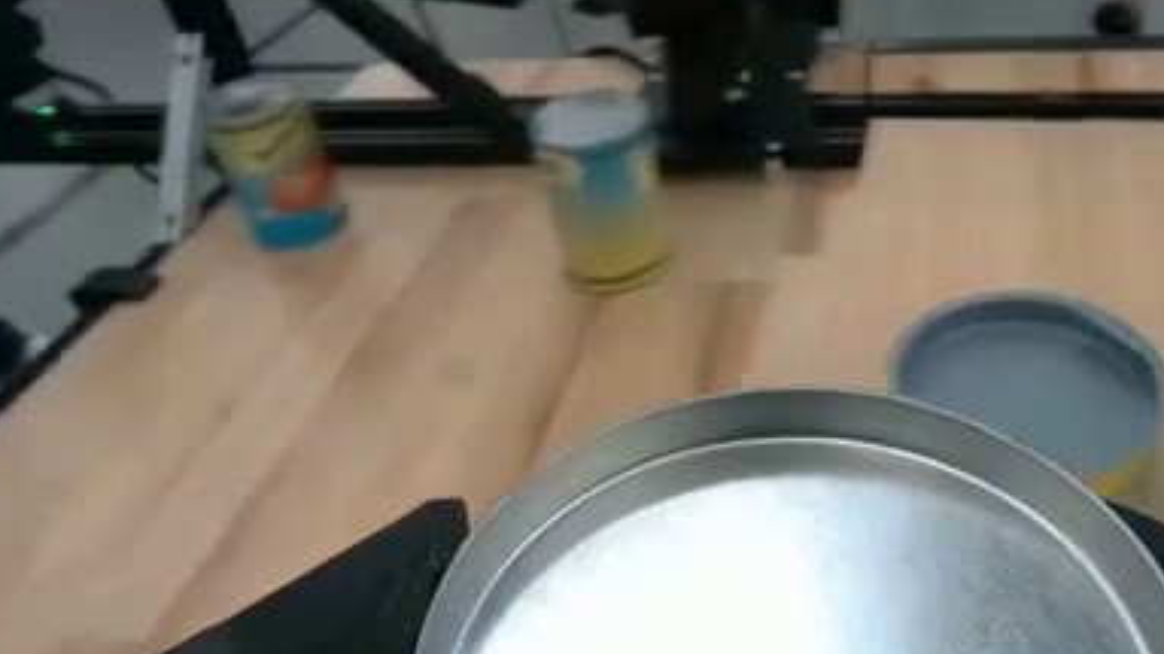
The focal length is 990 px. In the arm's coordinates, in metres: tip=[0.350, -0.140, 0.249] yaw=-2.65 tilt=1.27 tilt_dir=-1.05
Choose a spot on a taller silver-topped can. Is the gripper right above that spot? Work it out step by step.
Taller silver-topped can: pixel (803, 652)
Where the gripper would land: (784, 536)
Error right in the picture ≈ 0.001 m
Error up in the picture ≈ -0.015 m
Picture right, in the arm's axes = (cos(yaw), sin(yaw)) = (cos(-2.65), sin(-2.65)) = (-0.882, -0.472)
Picture up, in the arm's axes = (-sin(yaw), cos(yaw)) = (0.472, -0.882)
Move = error right × picture right + error up × picture up = 0.001 × (-0.882, -0.472) + (-0.015) × (0.472, -0.882) = (-0.008, 0.013) m
Goal = tip + move = (0.350, -0.140) + (-0.008, 0.013) = (0.342, -0.127) m
Distance to move = √((-0.008)² + 0.013²) = 0.015 m
Lined up (within 0.02 m)? 0.015 < 0.02, so yes
